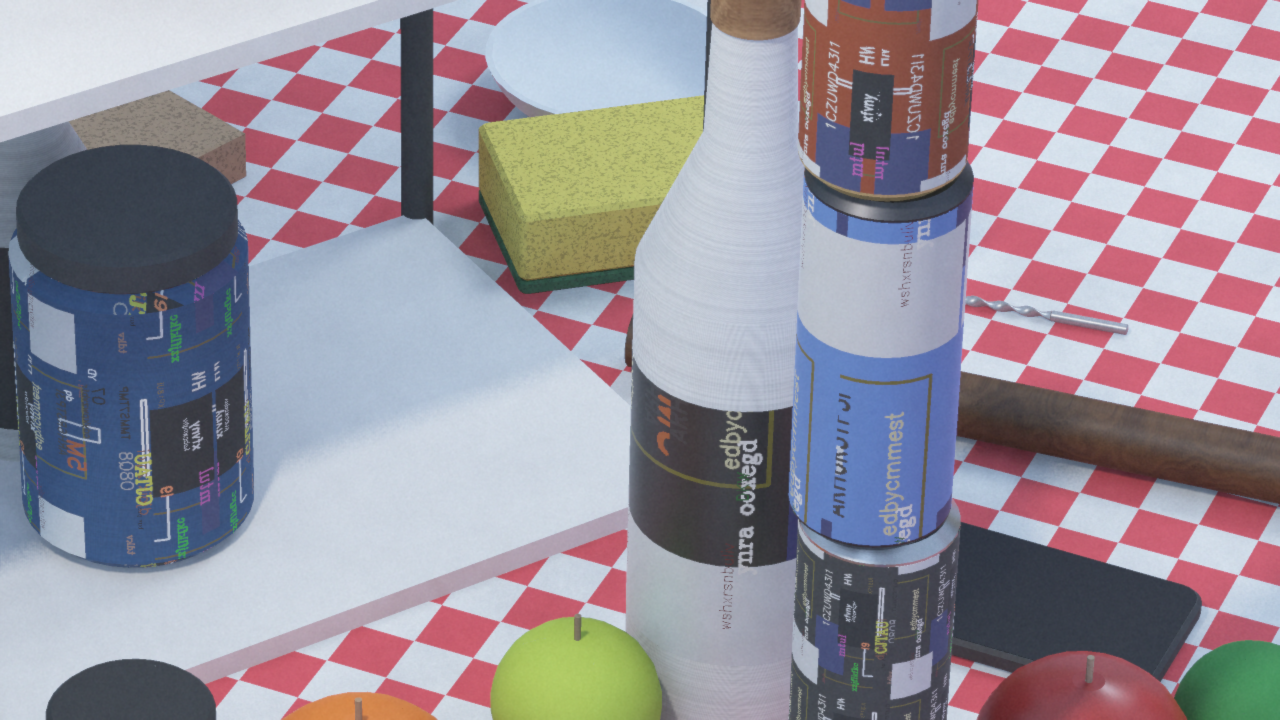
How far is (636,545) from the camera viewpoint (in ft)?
6.109

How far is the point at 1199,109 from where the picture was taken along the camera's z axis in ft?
7.374

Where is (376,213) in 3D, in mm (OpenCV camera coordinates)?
(-108, -60, 2168)

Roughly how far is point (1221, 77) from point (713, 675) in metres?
0.516

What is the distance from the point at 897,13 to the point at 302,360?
53.2cm

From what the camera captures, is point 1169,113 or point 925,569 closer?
point 925,569

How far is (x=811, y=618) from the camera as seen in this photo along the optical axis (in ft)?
5.684

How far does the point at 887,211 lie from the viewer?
5.343 ft

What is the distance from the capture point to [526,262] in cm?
211.2

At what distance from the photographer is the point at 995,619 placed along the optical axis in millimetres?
1940

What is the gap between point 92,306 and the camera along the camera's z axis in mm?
1881

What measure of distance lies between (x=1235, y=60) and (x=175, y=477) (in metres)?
0.581

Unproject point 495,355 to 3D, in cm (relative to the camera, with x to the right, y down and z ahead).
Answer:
(-5.7, -0.2, 206.9)

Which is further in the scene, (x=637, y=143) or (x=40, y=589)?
(x=637, y=143)

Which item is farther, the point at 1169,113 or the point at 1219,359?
the point at 1169,113

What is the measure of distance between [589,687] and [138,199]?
247 millimetres

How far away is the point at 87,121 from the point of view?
7.148ft
